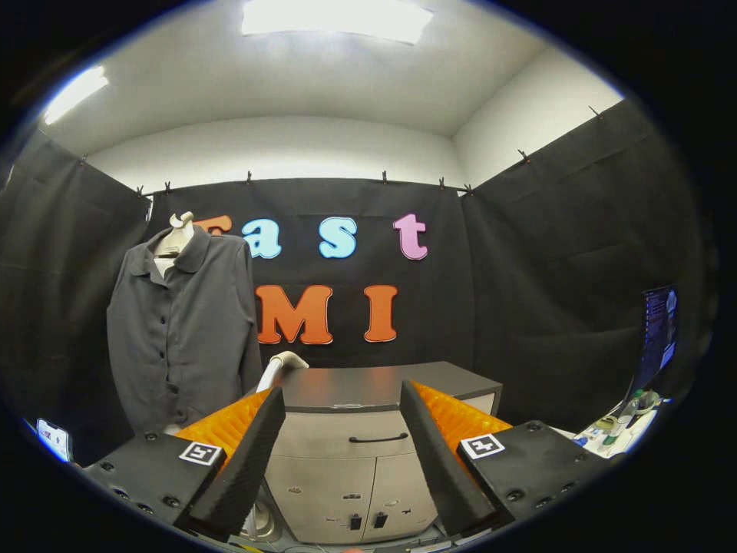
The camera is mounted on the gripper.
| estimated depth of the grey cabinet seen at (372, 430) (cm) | 42.8 |
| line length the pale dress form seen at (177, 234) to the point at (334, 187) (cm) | 107.6 |
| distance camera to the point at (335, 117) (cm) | 213.0 |
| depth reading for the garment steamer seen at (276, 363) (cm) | 53.1 |
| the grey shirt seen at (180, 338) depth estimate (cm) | 46.2 |
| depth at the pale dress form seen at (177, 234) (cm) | 56.4 |
